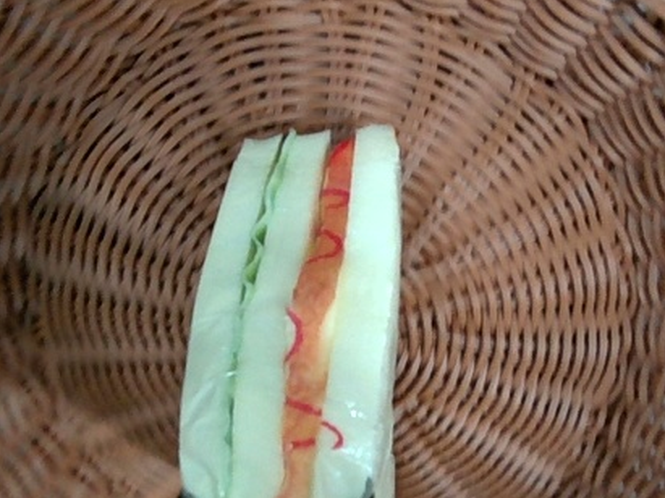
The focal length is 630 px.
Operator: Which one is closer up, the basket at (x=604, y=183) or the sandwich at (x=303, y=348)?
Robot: the sandwich
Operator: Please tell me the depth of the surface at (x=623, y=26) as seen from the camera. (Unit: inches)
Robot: 6.5 in
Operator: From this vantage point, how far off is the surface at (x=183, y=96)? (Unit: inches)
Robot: 8.2 in
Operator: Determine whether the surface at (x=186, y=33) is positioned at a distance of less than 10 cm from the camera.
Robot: no
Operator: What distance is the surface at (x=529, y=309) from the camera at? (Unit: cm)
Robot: 21.5 cm
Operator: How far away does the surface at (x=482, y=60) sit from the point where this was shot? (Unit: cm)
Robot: 20.0 cm
